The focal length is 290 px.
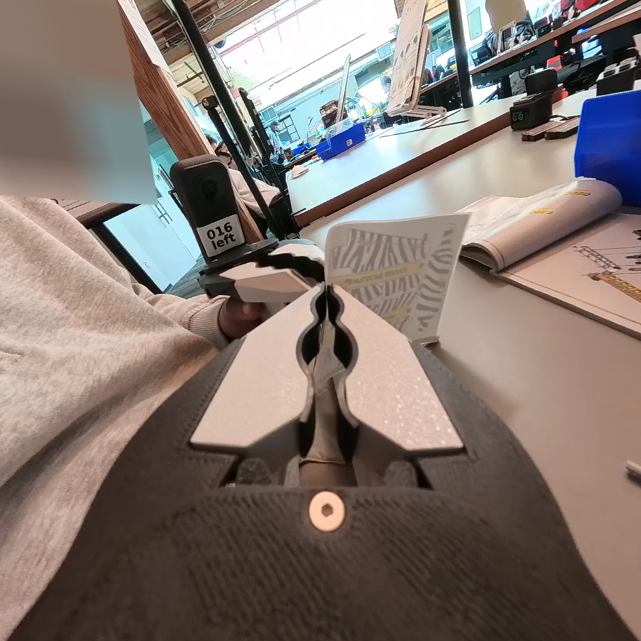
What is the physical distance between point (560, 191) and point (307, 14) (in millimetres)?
6714

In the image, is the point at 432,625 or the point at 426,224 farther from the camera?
the point at 426,224

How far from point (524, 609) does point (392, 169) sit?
2.758 feet

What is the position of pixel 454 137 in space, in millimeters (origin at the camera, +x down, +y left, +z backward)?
(-478, -352, -725)

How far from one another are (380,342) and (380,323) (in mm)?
11

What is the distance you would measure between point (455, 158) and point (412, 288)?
67.6cm

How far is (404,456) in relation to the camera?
6.4 centimetres

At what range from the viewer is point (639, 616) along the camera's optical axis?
101mm

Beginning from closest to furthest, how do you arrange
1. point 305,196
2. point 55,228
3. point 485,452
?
point 485,452, point 55,228, point 305,196

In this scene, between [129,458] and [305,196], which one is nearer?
[129,458]

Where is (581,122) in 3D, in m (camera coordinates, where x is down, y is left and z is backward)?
(-0.190, -0.250, -0.262)

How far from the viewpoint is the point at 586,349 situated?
0.181 metres

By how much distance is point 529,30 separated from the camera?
82.73 inches

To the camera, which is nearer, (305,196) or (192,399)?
(192,399)

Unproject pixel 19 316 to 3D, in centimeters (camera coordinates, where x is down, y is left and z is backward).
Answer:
(-0.3, 19.1, -19.2)

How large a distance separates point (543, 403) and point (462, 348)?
67 mm

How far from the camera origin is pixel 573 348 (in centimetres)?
18.6

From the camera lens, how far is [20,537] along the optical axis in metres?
0.125

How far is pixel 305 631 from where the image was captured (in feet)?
0.130

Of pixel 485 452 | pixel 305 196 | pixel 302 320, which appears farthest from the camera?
pixel 305 196

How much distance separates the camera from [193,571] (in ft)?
0.147

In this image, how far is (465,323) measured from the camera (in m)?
0.246

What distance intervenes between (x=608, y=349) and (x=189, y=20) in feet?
2.899
